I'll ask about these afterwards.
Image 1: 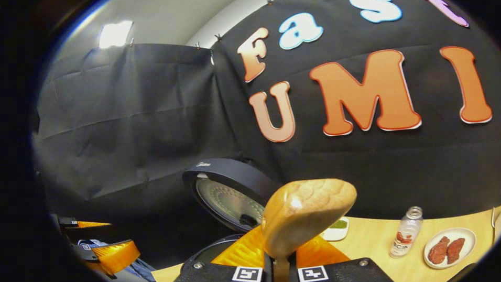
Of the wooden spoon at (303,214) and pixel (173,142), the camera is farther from pixel (173,142).
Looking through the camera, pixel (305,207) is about 67 mm away.
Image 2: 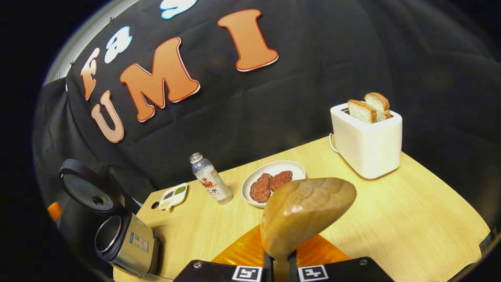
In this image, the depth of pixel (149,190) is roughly 888 mm.
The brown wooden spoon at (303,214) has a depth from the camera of 67 mm.
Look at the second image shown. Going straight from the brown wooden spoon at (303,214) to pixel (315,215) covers 6 mm.
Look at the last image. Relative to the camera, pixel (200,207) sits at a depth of 540 mm.
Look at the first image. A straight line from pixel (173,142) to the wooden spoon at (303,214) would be 1024 mm long.
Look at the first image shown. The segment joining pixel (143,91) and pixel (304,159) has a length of 1025 mm.
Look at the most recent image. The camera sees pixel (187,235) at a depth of 417 mm.
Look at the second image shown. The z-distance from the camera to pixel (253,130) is 693 mm.
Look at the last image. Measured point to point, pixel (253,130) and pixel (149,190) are 784 mm apart.
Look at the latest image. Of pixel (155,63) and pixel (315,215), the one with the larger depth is pixel (155,63).
